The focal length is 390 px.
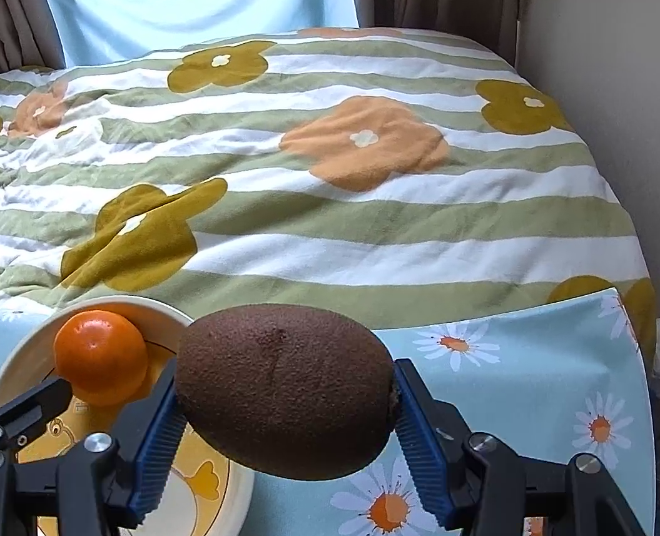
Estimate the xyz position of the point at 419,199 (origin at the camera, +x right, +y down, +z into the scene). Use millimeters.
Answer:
(136, -103, 562)

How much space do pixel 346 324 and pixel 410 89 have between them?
2.560 feet

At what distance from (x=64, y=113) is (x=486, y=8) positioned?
4.337 ft

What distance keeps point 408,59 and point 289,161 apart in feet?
1.570

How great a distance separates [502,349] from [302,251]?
32.1 centimetres

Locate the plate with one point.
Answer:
[224, 506]

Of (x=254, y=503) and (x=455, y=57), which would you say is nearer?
(x=254, y=503)

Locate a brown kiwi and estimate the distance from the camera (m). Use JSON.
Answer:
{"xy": [286, 390], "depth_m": 0.087}

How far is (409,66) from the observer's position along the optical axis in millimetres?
808

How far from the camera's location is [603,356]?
0.737 feet

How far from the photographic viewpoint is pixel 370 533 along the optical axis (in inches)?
6.86

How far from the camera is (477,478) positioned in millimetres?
69

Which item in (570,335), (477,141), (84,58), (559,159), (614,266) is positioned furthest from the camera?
(84,58)

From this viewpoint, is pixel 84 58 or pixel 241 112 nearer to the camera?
pixel 241 112

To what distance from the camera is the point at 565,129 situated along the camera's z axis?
2.052 feet

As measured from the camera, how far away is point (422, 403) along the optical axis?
9.2cm

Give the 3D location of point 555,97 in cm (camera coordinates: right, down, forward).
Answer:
(65.8, -48.0, 88.2)

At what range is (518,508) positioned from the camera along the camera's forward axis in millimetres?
56

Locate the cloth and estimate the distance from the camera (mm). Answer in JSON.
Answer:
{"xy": [537, 374], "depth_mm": 224}

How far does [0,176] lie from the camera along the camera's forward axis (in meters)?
0.685
